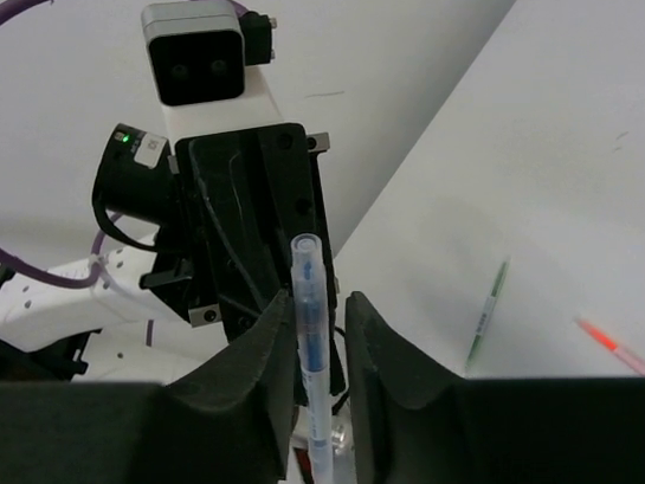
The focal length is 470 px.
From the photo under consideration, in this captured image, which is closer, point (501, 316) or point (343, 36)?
point (501, 316)

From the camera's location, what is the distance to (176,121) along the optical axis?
0.748 feet

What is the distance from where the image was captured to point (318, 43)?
792 mm

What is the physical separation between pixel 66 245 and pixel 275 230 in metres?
0.729

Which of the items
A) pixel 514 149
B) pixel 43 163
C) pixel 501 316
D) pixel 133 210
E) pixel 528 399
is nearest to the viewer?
pixel 528 399

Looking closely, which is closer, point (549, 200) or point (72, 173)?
point (549, 200)

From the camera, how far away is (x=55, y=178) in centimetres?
75.7

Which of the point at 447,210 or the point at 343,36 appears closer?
the point at 447,210

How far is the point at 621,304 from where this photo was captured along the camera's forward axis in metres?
0.425

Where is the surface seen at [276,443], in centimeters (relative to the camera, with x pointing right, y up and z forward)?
(-0.8, -3.5, 8.1)

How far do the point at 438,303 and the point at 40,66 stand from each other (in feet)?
2.182

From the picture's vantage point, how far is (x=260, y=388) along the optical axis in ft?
0.242

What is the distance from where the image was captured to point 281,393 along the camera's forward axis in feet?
0.303

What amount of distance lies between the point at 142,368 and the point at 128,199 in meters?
0.297

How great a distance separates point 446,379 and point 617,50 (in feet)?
2.094

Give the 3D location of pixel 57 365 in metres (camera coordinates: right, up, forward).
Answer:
(-0.264, -0.123, 0.468)

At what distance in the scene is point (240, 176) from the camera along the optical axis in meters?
0.211

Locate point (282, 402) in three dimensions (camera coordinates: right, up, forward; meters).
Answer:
(-0.008, -0.032, 0.094)

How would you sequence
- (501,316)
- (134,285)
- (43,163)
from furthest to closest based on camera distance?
(43,163) → (501,316) → (134,285)

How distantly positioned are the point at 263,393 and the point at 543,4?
2.696 ft

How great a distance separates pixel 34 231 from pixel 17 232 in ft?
0.087

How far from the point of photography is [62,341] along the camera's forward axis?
47.5 centimetres

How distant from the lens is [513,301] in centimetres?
52.3
